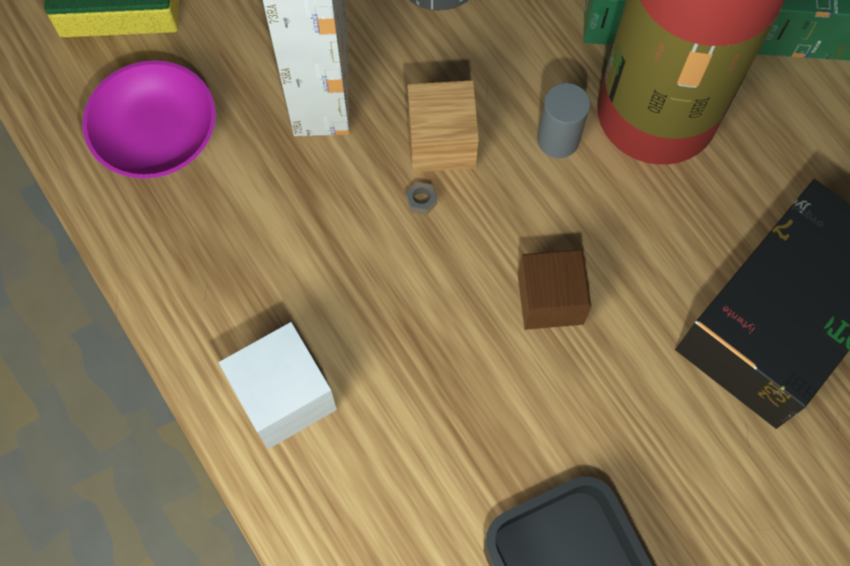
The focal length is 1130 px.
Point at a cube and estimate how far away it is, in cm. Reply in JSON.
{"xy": [553, 289], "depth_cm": 72.0}
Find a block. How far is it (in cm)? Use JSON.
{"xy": [443, 126], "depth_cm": 75.5}
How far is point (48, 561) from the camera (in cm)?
134.0
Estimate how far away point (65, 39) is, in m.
0.829
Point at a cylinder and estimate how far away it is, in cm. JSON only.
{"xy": [562, 120], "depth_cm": 74.8}
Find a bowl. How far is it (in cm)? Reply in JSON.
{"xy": [149, 119], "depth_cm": 80.2}
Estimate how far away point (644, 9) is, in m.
0.659
